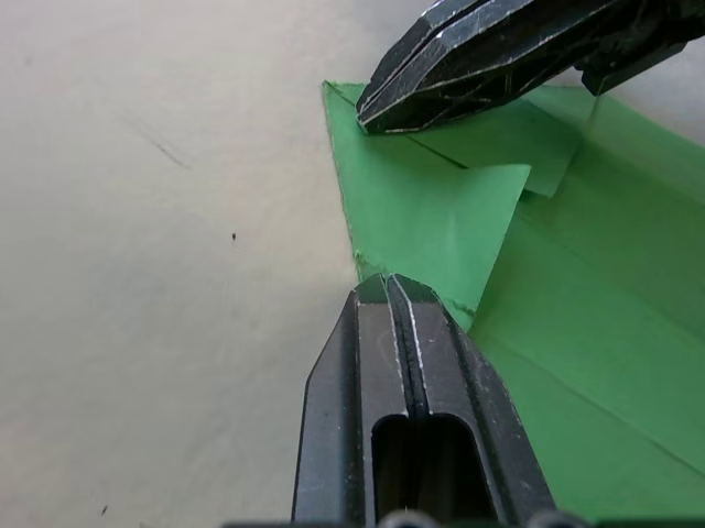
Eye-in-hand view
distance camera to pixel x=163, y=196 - 10.0 cm
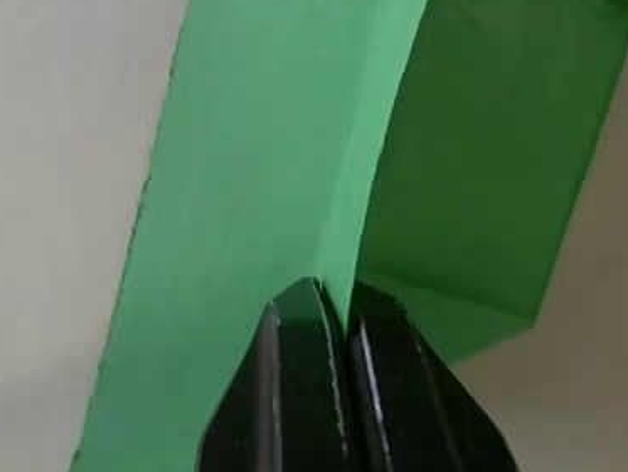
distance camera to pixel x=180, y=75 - 14.1 cm
